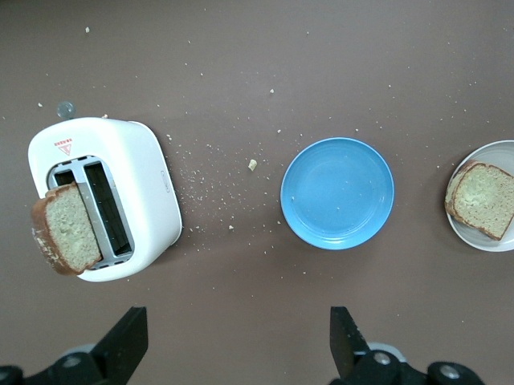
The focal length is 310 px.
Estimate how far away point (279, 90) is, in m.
0.537
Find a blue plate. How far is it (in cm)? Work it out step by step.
Pixel: (338, 186)
Edge pixels: (280, 194), (393, 194)
Size in the image = 393 − 280 = 113 px
Real size ≈ 19.8 cm
Distance from the camera = focal length × real size ÷ size in the image = 310 × 19.8 ÷ 113 = 54.3 cm
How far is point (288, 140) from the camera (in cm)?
55.0
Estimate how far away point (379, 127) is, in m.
0.545
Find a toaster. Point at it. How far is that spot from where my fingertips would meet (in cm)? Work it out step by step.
Where the fingertips would meet: at (240, 313), depth ≈ 16.4 cm
Toaster: at (113, 158), depth ≈ 39.9 cm
Ahead = object depth − fingertip depth = 39.9 − 16.4 = 23.5 cm
Right of the fingertips ≈ -17.8 cm
Down from the fingertips ≈ -11.1 cm
Total distance = √(ahead² + right² + down²) = √(23.5² + (-17.8)² + (-11.1)²) = 31.5 cm
